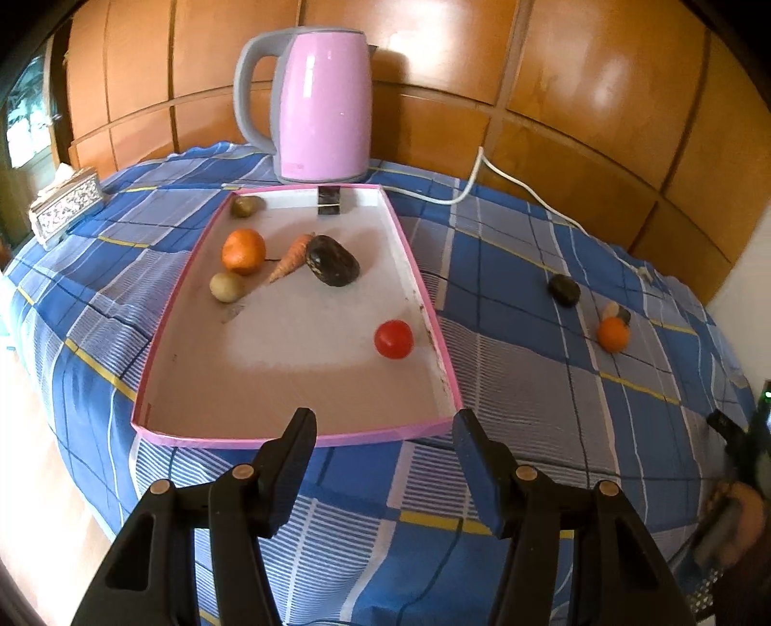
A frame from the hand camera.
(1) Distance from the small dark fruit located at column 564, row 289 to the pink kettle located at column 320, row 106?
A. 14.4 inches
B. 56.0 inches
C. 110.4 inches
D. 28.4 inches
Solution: A
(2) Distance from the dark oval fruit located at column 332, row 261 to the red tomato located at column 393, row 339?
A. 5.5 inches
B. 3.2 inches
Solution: B
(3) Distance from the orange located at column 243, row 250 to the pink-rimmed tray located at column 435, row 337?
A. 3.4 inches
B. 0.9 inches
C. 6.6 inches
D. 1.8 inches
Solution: C
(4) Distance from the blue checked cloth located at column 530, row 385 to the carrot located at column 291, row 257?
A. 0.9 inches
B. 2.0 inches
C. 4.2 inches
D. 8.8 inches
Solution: D
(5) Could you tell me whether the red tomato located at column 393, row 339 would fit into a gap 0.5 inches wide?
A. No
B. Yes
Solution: A
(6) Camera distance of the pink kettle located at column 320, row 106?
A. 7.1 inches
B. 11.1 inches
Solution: B
